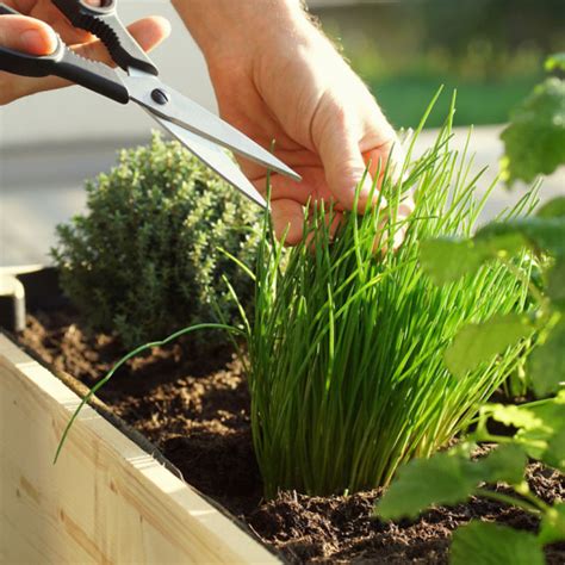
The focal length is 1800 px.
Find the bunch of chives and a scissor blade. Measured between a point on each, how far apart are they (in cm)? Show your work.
Bunch of chives: at (371, 335), depth ~ 94.7 cm
Scissor blade: at (199, 120), depth ~ 100.8 cm
Gap in the image plane ~ 15.0 cm
Depth gap = 100.8 - 94.7 = 6.1 cm
Straight-line distance = sqrt(gap in the image plane**2 + depth gap**2) = sqrt(15.0**2 + 6.1**2) = 16.2 cm
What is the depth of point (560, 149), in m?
0.74
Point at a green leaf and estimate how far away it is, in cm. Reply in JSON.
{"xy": [428, 485], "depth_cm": 75.0}
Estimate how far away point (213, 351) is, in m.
1.23
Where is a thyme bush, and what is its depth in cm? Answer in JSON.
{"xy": [157, 244], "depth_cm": 120.9}
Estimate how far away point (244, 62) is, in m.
1.12
